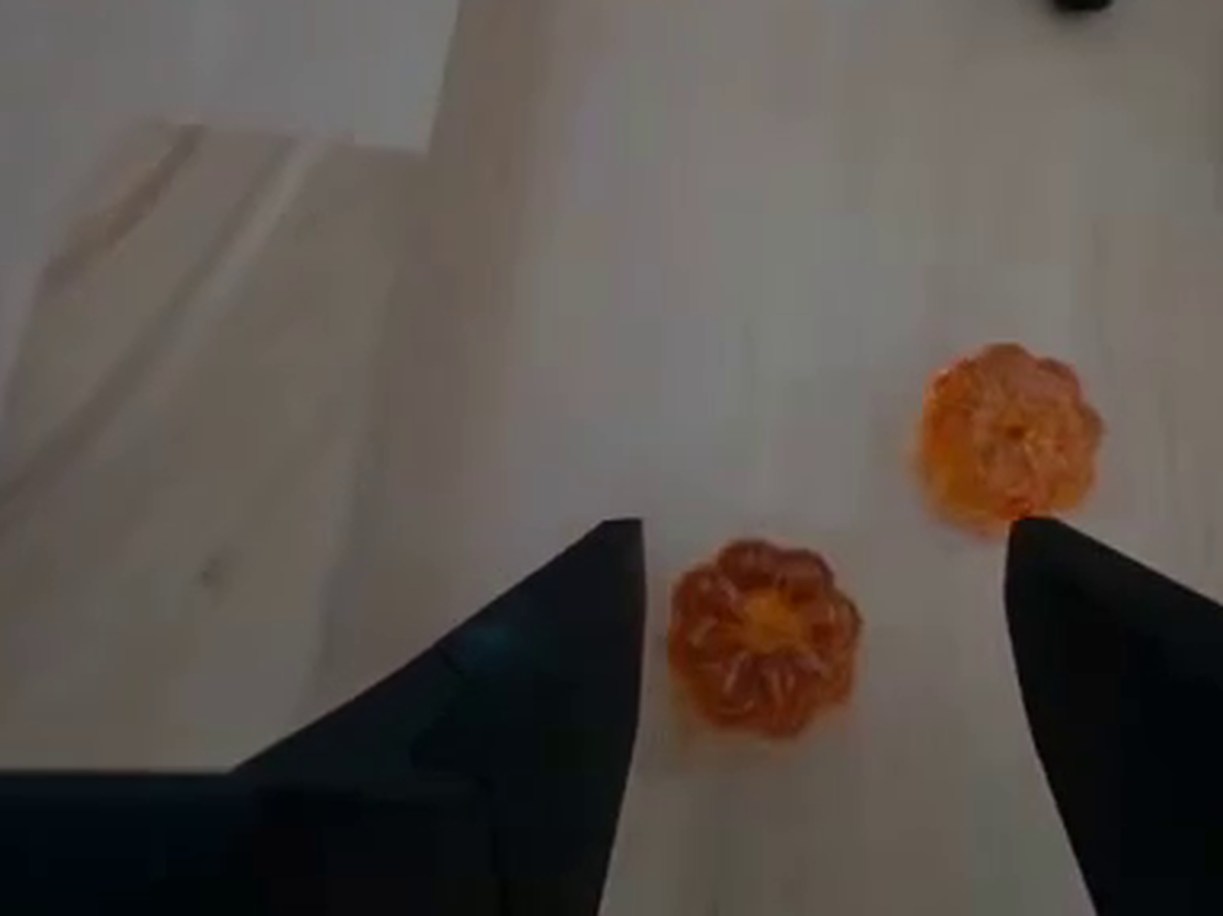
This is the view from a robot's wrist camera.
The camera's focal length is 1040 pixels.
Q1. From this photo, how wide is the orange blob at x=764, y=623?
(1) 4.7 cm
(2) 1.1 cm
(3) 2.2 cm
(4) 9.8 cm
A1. (3)

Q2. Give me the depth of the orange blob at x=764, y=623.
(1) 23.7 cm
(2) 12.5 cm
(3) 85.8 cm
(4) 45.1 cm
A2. (2)

